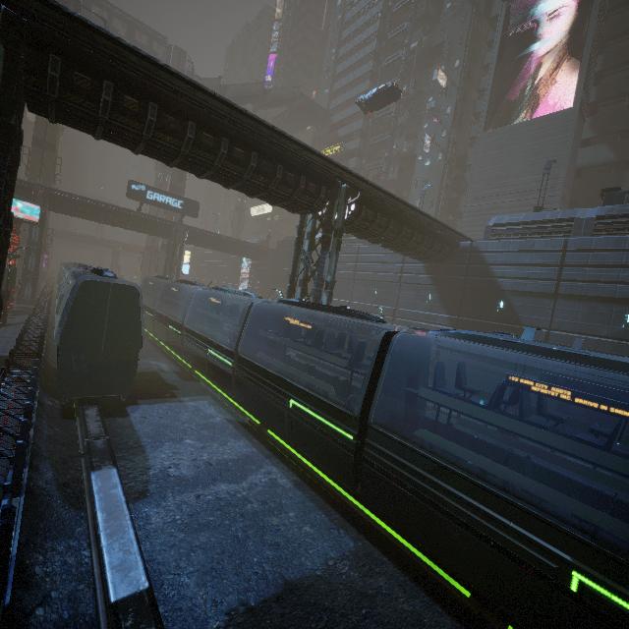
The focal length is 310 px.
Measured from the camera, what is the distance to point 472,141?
4050cm

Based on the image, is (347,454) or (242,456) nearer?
(347,454)

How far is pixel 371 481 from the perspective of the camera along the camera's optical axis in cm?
864

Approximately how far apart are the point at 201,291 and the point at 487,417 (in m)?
19.4

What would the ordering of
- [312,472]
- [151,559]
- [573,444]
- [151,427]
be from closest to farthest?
1. [573,444]
2. [151,559]
3. [312,472]
4. [151,427]

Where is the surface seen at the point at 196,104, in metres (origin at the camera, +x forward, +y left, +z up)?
(11.80, 4.45, 7.88)

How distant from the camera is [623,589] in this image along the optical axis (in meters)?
4.80

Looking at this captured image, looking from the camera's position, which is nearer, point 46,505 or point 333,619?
point 333,619

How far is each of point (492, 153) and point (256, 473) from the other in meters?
39.9

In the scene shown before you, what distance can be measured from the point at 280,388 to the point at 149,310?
2274cm

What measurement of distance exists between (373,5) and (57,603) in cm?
7198

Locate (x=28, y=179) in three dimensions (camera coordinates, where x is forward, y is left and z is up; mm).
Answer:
(38125, 34610, 16382)

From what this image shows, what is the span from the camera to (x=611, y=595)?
4.88 meters

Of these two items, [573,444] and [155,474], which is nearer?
[573,444]

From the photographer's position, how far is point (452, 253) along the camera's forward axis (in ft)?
81.7

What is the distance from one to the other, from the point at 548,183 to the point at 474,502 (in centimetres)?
3517

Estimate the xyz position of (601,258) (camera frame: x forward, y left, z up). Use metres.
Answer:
(18.61, -17.01, 3.29)

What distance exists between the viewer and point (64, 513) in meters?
7.78

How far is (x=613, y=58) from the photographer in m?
30.1

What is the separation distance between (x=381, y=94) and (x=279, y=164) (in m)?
20.9

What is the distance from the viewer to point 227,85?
45281mm

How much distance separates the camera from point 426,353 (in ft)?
32.7

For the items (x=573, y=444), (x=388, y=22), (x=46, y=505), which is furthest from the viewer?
(x=388, y=22)
